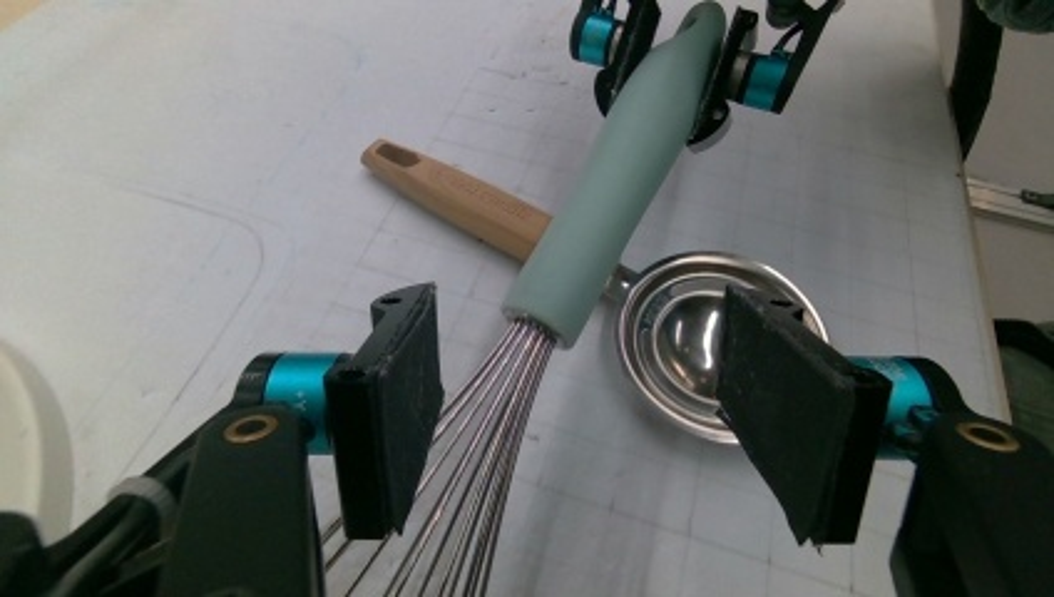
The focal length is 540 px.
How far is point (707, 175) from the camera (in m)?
0.25
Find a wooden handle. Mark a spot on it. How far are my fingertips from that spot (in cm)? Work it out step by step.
Where the fingertips would meet: at (573, 333), depth ≈ 11.4 cm
Wooden handle: at (498, 217), depth ≈ 20.6 cm
Forward = object depth - fingertip depth = 20.6 - 11.4 = 9.2 cm
Right of the fingertips ≈ -2.1 cm
Down from the fingertips ≈ -3.8 cm
Straight-line distance = √(forward² + right² + down²) = √(9.2² + (-2.1)² + (-3.8)²) = 10.2 cm
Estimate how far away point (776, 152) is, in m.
0.26
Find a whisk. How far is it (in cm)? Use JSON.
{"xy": [428, 543], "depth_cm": 15.7}
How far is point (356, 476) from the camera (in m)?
0.07
